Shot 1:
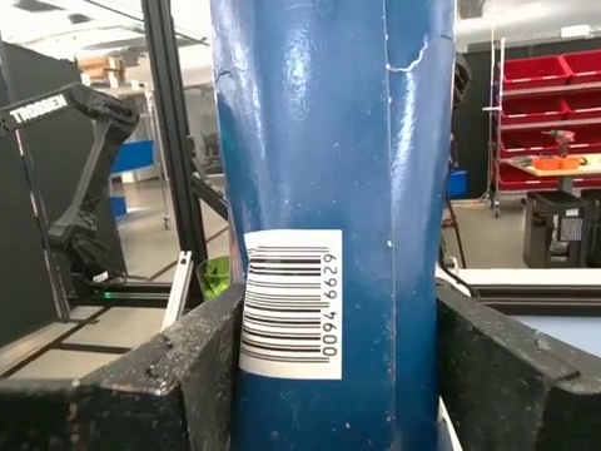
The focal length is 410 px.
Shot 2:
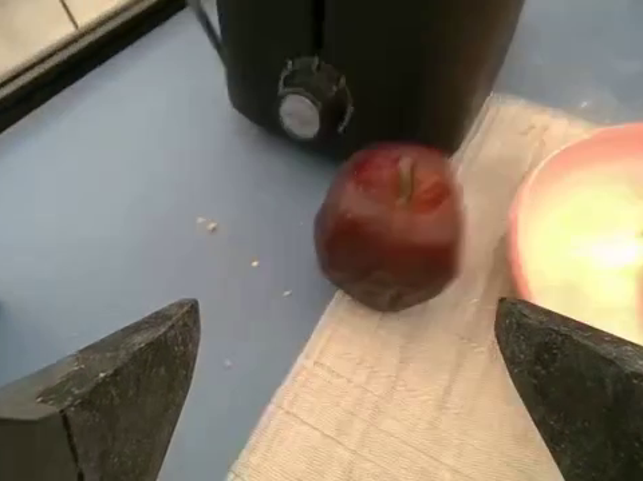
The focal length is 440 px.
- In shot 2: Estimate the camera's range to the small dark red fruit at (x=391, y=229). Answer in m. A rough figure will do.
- Roughly 0.15 metres from the viewpoint.
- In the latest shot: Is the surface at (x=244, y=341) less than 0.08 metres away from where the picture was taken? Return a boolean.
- false
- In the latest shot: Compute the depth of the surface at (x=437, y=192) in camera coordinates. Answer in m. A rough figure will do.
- I'd estimate 0.15 metres.
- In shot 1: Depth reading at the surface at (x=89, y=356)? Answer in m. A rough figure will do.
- Maybe 2.25 metres.
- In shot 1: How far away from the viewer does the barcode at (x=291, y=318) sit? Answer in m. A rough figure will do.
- 0.08 metres from the camera.
